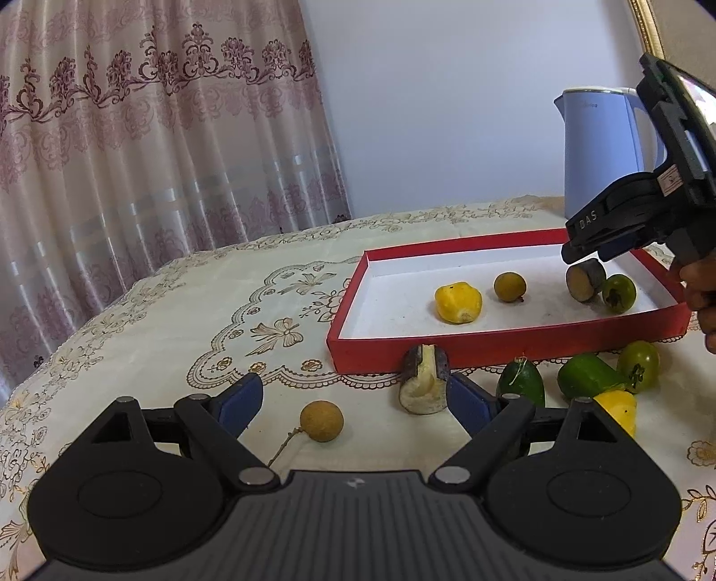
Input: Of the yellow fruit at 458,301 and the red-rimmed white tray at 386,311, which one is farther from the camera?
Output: That's the red-rimmed white tray.
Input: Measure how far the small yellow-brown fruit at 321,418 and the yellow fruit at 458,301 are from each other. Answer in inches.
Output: About 6.0 inches.
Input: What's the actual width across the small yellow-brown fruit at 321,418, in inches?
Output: It's about 1.1 inches across.
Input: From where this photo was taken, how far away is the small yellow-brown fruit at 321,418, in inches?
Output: Roughly 7.7 inches.
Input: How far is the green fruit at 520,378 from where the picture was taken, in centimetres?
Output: I'd estimate 17.0 centimetres.
